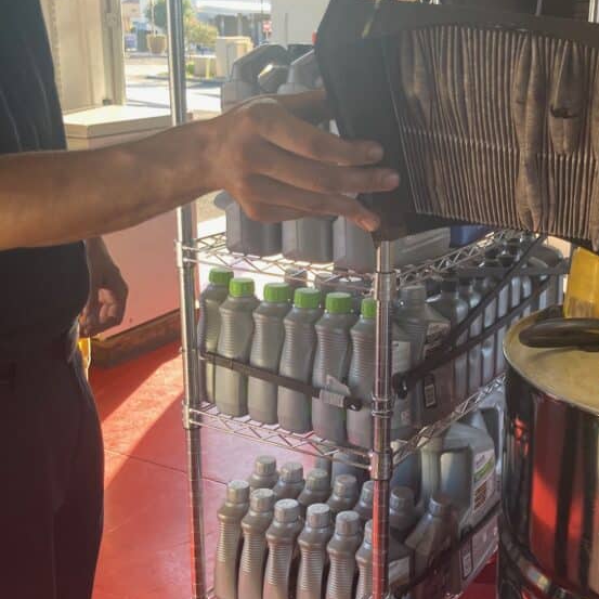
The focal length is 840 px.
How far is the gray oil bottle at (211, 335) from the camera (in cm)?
173.7
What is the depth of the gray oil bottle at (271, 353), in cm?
167.3
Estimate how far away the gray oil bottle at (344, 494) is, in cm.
178.8
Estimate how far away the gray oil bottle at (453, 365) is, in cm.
181.6
